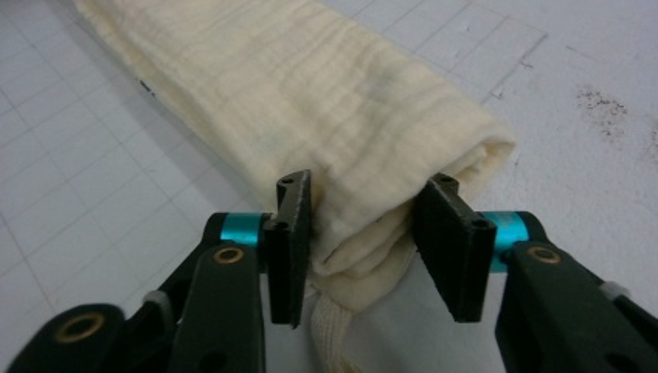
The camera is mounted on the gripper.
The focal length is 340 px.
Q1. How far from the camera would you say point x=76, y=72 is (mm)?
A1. 162 mm

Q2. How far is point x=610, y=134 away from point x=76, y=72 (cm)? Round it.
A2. 23 cm

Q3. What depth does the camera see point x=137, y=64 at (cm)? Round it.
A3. 14 cm

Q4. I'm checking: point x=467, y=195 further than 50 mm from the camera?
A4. yep

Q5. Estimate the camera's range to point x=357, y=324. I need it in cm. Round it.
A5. 10 cm

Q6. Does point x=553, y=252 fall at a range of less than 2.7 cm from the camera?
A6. nope

